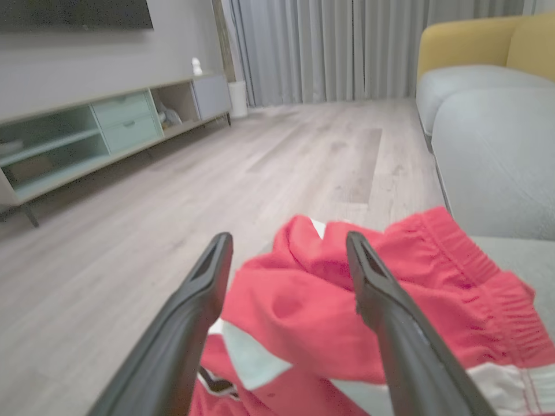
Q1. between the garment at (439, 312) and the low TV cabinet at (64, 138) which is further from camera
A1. low TV cabinet

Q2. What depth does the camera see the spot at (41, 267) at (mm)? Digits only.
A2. 1078

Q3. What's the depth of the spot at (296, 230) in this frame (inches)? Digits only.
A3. 8.0

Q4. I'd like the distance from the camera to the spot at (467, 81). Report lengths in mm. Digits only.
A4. 1373

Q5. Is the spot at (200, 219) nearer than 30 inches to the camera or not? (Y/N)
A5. N

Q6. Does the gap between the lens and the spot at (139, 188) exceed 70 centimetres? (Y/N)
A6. Y

